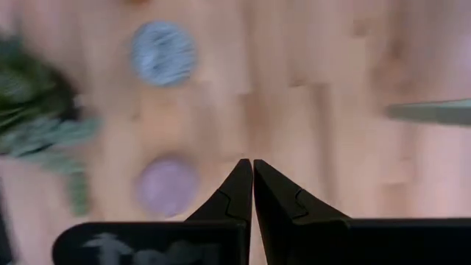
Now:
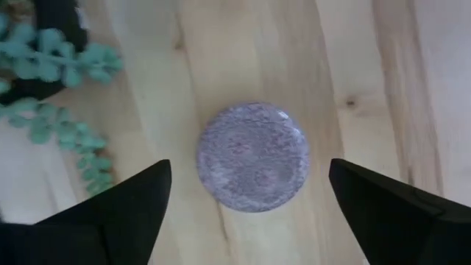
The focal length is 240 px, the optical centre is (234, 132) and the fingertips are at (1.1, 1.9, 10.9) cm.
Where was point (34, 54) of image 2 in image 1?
[56, 133]
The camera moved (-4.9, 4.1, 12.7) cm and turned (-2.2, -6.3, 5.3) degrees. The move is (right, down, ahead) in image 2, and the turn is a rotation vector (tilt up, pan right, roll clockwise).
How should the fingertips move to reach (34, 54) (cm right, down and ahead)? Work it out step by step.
Same point in image 1: (56, 133)
Lens distortion: small
With the camera's turn undone = (56, 133) rotated by (2.2, 6.3, -5.3) degrees = (94, 138)
Shift in y = 138 - 54 = 84 px
Pixels from centre = 138 - 132 = 6 px
Depth = (focal length · move down - pixels from centre · move ahead) / shift = (240 · 4.1 - 6 · 12.7) / 84 = (984 - 76.2) / 84 = 907.8 / 84 = 10.8 cm
Right of the camera ≈ -9.2 cm
Down from the camera ≈ -3.5 cm
From the fingertips = (right, down, depth) - fingertips = (-9.2, -3.5, 10.8) - (1.1, 1.9, 10.9) = (-10.3, -5.4, -0.1) cm
If I closed now, would that point be between the fingertips? no
